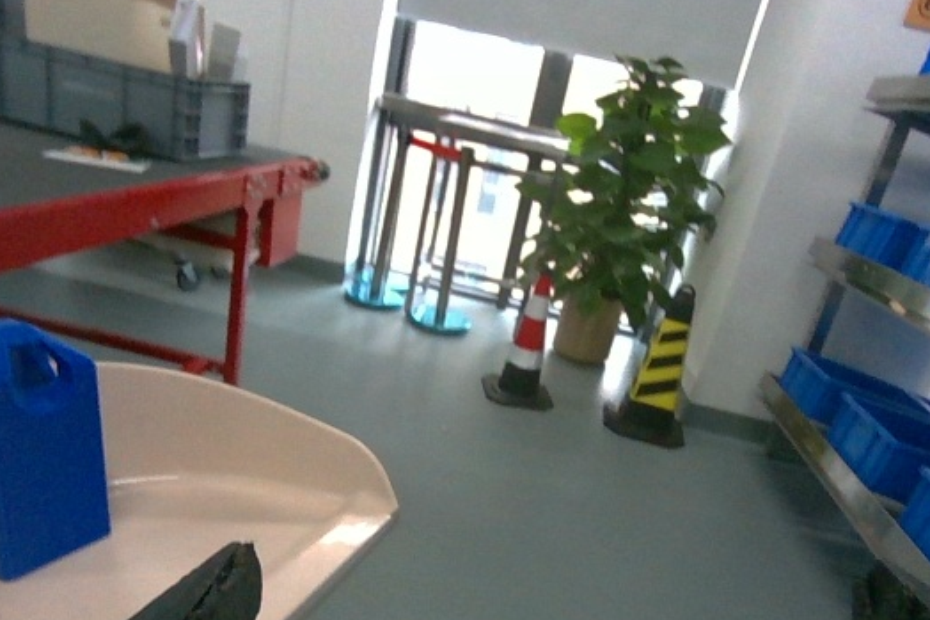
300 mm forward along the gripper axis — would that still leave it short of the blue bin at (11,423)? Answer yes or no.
no
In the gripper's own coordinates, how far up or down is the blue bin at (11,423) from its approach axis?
down 74 mm
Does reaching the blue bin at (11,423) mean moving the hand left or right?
left
